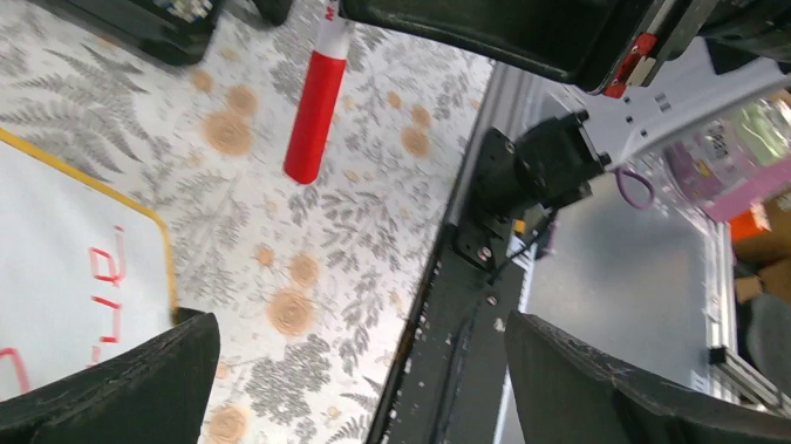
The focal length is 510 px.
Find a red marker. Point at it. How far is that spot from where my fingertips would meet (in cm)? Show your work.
Where the fingertips would meet: pixel (361, 325), depth ≈ 14.9 cm
Red marker: pixel (327, 66), depth ≈ 14.6 cm
Forward = object depth − fingertip depth = 14.6 − 14.9 = -0.3 cm
Right of the fingertips ≈ -1.0 cm
Down from the fingertips ≈ -7.6 cm
Total distance = √(forward² + right² + down²) = √((-0.3)² + (-1.0)² + (-7.6)²) = 7.7 cm
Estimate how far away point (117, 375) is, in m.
0.093
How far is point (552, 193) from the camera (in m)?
0.512
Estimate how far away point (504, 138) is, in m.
0.654
